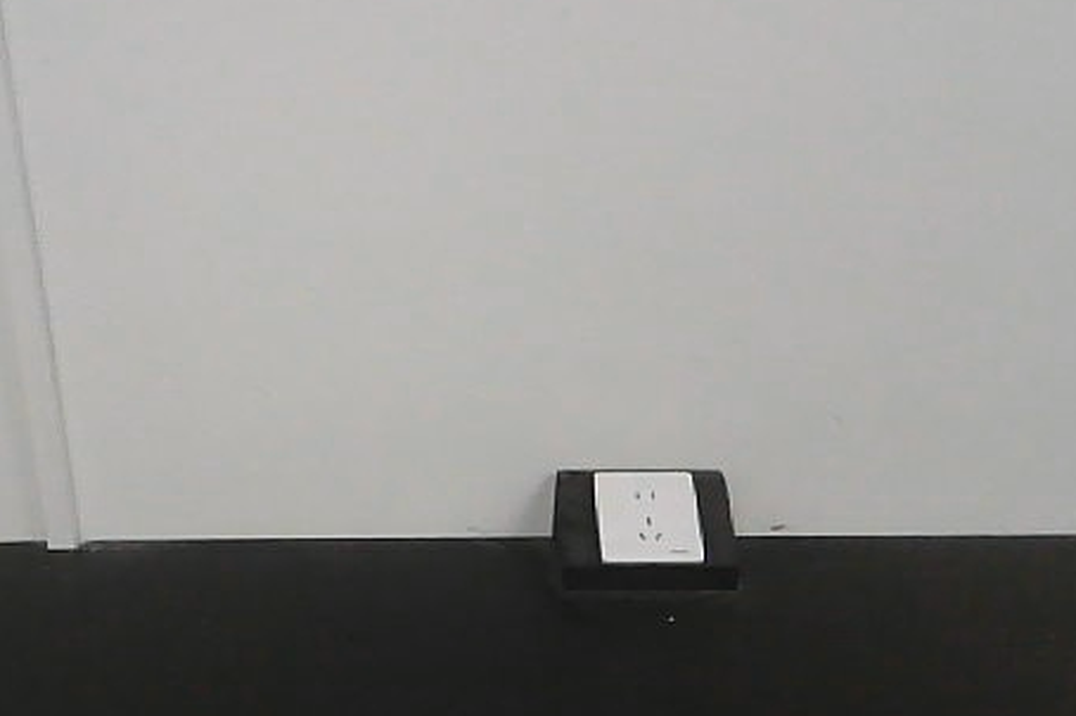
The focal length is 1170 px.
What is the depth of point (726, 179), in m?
0.92
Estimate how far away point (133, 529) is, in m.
1.04
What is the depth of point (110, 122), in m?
0.90
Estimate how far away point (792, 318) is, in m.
0.97
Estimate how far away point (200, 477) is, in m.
1.02
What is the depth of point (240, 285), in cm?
94.8
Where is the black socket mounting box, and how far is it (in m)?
(617, 532), 0.969 m
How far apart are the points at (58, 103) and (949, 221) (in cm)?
71.2
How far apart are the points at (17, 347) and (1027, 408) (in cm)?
86.1
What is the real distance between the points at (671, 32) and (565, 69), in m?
0.08
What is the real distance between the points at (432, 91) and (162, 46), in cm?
20.6
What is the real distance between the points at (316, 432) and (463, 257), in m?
0.20
